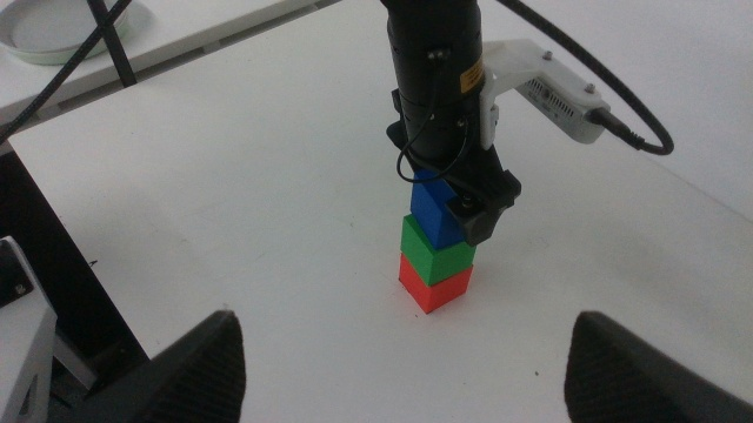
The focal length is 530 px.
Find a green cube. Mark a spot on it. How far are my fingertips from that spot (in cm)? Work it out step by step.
Where the fingertips would meet: at (406, 352), depth ≈ 11.9 cm
Green cube: at (438, 263), depth ≈ 46.9 cm
Ahead = object depth - fingertip depth = 46.9 - 11.9 = 35.0 cm
Right of the fingertips ≈ 4.8 cm
Down from the fingertips ≈ 1.6 cm
Total distance = √(ahead² + right² + down²) = √(35.0² + 4.8² + 1.6²) = 35.4 cm
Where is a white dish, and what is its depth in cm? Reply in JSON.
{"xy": [45, 25], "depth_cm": 79.9}
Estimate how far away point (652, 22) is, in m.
0.585
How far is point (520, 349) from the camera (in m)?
0.511
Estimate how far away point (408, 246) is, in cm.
49.7
